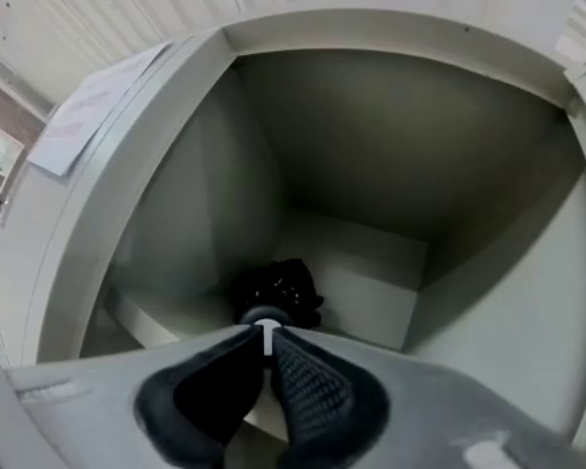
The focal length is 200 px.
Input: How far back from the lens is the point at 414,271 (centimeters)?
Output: About 40.8 cm from the camera.
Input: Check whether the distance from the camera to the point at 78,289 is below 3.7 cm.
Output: no
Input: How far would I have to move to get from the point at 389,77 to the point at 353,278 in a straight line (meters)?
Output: About 0.374 m, straight-line.
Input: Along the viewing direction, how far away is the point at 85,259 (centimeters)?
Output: About 7.7 cm from the camera.
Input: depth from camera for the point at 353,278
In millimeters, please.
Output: About 427 mm.
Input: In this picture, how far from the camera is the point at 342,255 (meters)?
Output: Estimated at 0.443 m.
